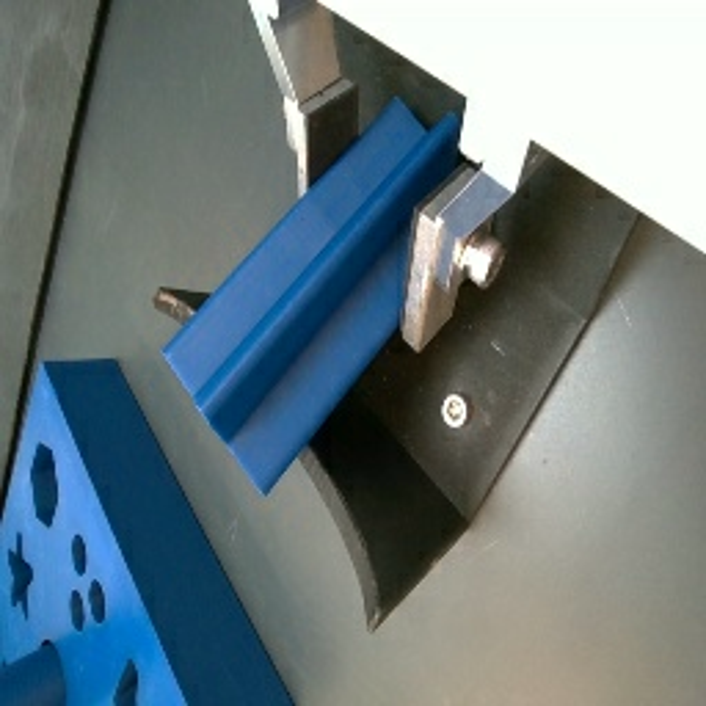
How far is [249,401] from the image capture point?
131mm

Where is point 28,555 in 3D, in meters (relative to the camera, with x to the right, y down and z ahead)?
(-0.220, 0.104, 0.297)

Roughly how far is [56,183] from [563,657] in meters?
0.42

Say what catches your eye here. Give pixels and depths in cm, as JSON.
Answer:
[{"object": "dark fixture", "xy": [539, 362], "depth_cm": 15.2}]

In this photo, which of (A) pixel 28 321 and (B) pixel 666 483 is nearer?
(B) pixel 666 483

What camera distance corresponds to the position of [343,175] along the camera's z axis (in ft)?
0.49

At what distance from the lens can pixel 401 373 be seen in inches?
7.20

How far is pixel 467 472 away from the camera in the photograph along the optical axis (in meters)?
0.17

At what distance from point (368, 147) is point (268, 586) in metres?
0.18

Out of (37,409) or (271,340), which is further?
(37,409)

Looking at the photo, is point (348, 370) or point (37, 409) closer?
point (348, 370)

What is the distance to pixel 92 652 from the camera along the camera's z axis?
0.816ft

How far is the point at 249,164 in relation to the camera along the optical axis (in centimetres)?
24.3

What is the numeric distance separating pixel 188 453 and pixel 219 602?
73 millimetres

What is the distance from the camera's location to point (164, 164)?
0.946ft

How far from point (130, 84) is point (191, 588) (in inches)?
10.45

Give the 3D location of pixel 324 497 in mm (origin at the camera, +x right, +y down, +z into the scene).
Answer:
(-7, 35, 141)

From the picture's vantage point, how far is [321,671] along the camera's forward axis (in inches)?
8.57
